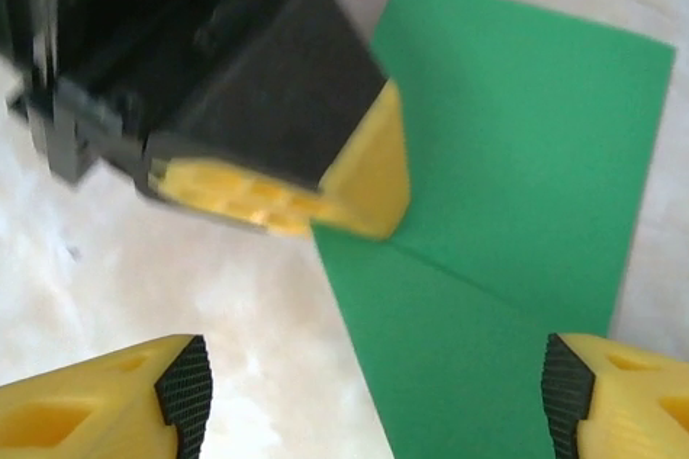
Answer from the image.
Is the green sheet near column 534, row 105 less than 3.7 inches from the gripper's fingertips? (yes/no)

No.

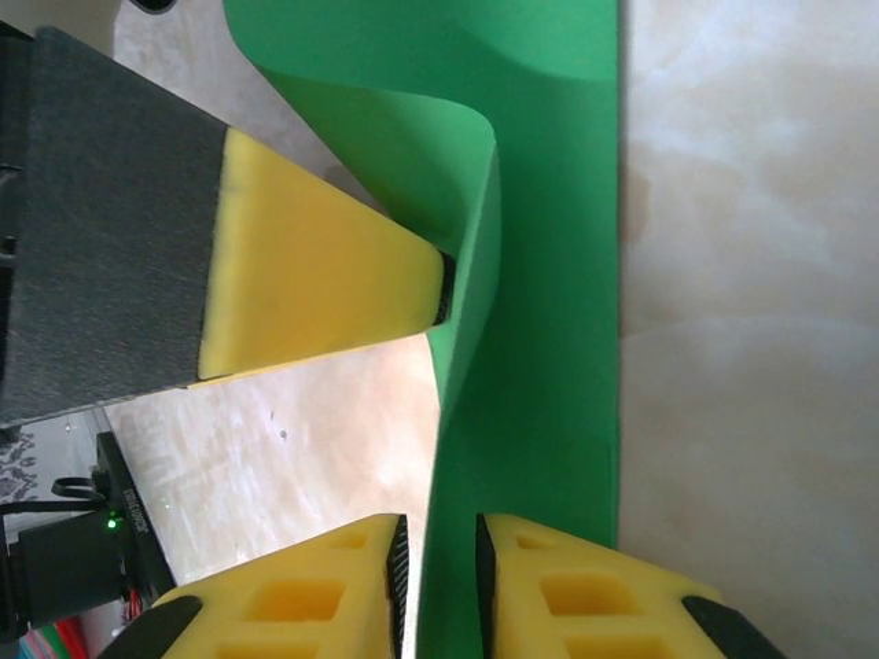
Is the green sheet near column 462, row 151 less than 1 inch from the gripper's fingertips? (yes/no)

No.

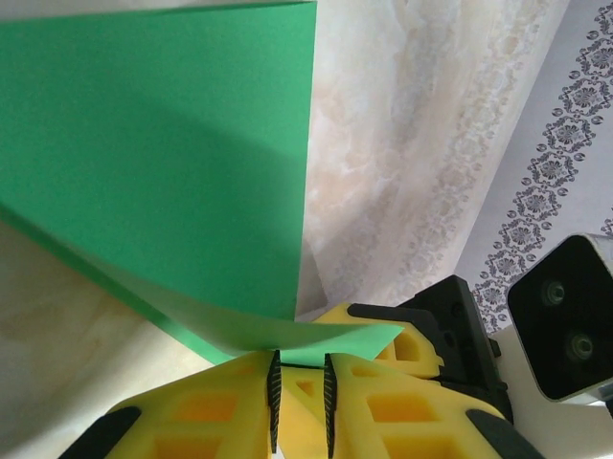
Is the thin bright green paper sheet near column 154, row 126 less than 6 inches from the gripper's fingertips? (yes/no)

Yes.

